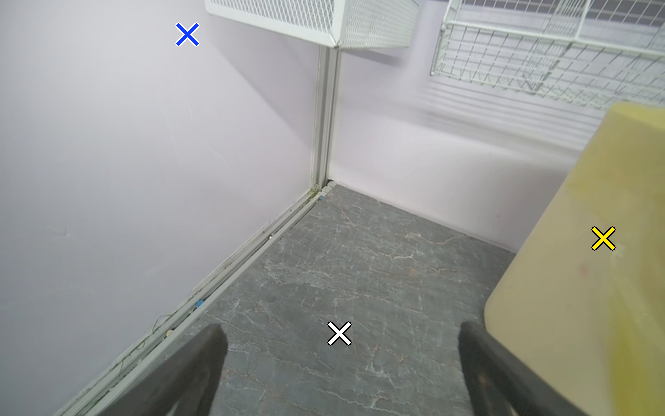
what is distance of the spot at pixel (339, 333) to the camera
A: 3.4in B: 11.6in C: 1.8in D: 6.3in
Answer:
B
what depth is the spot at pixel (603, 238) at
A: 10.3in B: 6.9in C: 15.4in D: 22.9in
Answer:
B
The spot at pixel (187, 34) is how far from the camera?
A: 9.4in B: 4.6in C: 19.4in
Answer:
A
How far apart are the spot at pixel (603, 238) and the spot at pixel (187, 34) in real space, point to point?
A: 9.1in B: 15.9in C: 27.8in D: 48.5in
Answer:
B
